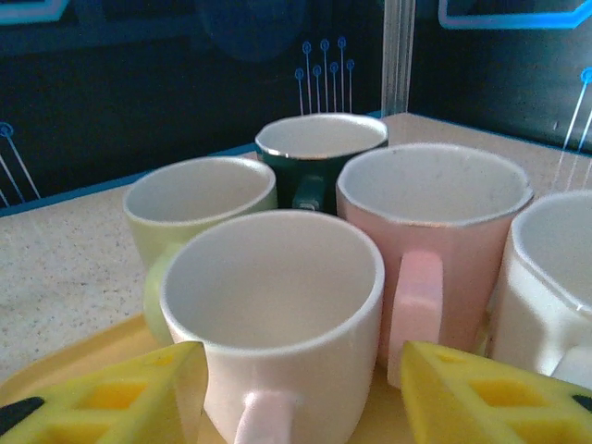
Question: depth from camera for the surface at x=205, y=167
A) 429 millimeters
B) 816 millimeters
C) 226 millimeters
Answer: C)

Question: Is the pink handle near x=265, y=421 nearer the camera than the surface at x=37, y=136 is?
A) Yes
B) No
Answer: A)

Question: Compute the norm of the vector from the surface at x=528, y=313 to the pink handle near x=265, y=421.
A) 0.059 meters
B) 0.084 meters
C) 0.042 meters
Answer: B)

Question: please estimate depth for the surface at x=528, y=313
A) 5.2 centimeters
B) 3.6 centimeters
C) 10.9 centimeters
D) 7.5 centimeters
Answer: C)

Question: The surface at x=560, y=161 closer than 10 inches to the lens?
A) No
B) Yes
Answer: A)

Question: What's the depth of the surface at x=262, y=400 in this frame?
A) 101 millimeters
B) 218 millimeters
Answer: A)

